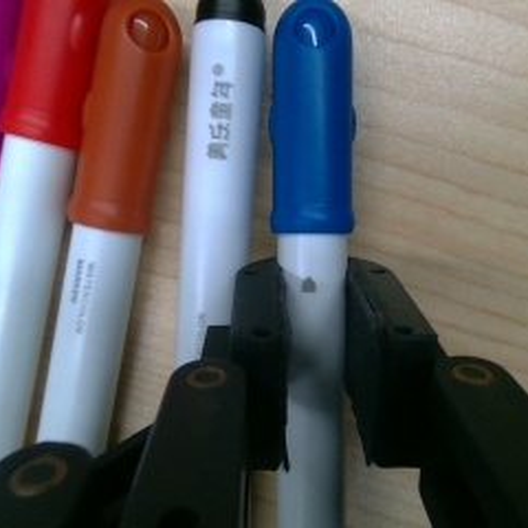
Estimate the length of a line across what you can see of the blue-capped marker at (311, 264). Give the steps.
Physical size ≈ 1.1 cm
Endpoints: (280, 264), (344, 264)
Size in pixels = 344 - 280 = 64 px
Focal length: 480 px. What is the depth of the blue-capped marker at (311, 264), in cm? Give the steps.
Distance = focal length * physical size / size in pixels = 480 * 1.1 / 64 = 8.2 cm
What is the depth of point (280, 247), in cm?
8.3
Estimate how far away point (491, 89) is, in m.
0.106
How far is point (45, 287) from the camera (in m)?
0.104
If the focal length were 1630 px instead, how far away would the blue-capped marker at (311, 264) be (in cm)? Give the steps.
Distance = focal length * physical size / size in pixels = 1630 * 1.1 / 64 = 28.0 cm
